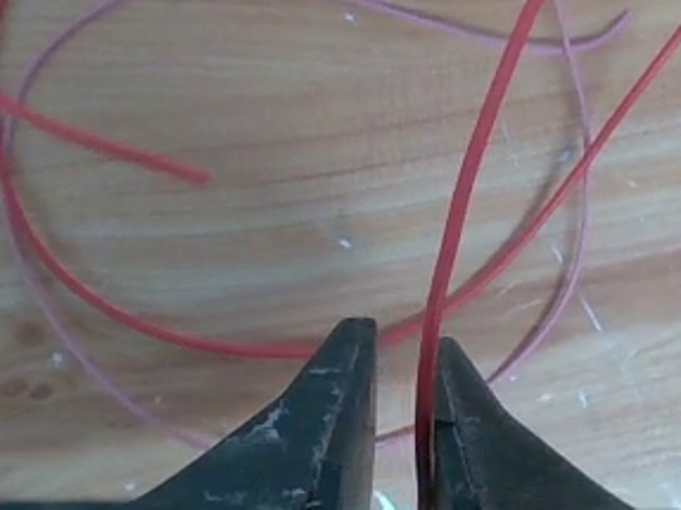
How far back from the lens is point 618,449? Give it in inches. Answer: 7.2in
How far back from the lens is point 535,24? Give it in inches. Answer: 6.9in
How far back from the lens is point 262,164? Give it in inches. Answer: 7.0in
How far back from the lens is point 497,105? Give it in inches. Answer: 7.0in
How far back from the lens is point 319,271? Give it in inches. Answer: 7.1in
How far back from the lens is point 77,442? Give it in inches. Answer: 7.2in
